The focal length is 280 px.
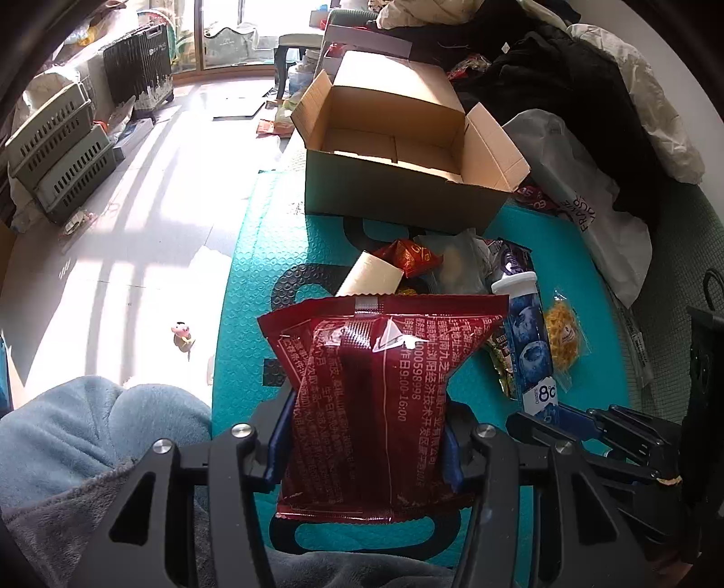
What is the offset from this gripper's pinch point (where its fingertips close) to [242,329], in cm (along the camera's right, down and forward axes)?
(-10.9, -1.3, 10.9)

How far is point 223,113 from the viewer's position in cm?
107.7

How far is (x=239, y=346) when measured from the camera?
23.3cm

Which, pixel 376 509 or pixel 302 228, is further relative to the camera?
pixel 302 228

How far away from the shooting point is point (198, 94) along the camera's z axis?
1.19 meters

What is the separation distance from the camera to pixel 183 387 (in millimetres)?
562

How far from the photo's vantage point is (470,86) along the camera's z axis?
15.59 inches

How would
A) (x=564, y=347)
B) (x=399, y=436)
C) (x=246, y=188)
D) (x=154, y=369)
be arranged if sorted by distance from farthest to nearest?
(x=246, y=188)
(x=154, y=369)
(x=564, y=347)
(x=399, y=436)

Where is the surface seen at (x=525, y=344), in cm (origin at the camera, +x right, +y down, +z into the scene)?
(10.1, 2.4, 14.9)

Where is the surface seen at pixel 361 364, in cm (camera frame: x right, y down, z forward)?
(0.0, 1.9, 8.7)

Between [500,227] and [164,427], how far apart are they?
469mm

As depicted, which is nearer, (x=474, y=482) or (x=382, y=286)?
(x=474, y=482)

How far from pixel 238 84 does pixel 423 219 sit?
188.9 centimetres

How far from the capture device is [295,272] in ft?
0.90

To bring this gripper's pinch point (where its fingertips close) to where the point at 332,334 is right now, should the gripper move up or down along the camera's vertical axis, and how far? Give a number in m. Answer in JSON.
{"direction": "up", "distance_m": 0.025}

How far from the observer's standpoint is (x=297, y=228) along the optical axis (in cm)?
29.9

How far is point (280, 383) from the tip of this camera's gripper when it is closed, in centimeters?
12.1

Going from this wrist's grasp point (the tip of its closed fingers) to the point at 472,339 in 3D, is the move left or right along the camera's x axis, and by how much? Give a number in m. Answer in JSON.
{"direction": "right", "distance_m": 0.037}

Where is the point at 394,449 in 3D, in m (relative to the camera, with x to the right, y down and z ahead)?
(0.011, 0.049, 0.085)

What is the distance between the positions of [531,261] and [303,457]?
362 millimetres

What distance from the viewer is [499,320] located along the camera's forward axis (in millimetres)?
91

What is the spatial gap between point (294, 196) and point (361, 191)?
0.10m

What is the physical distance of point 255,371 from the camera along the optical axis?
0.23 metres

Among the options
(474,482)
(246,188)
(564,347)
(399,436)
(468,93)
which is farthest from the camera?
(246,188)

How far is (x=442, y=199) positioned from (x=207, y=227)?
2.524 ft

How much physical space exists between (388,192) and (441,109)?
0.26 meters

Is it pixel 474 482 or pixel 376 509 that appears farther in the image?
pixel 376 509
